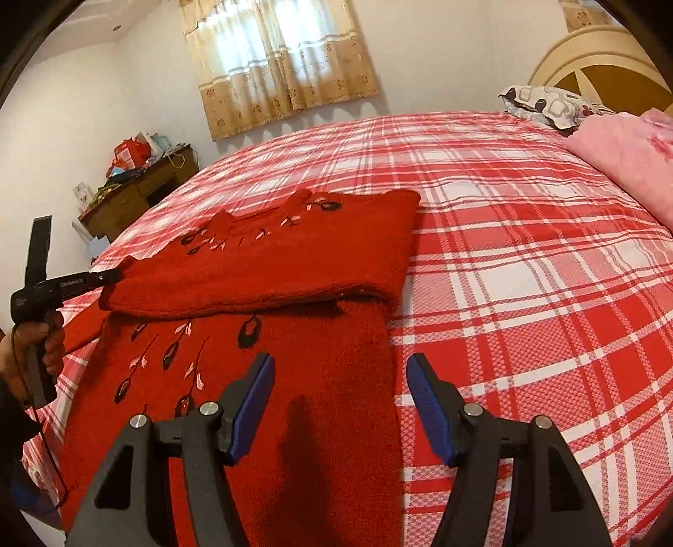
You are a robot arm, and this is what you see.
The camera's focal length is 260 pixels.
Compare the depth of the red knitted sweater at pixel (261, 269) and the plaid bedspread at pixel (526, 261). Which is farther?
the red knitted sweater
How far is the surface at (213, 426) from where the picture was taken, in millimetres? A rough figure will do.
~64 mm
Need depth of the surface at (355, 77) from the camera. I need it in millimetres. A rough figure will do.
~1471 mm
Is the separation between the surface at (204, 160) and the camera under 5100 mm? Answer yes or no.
yes
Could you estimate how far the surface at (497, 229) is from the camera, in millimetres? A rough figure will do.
~214 mm
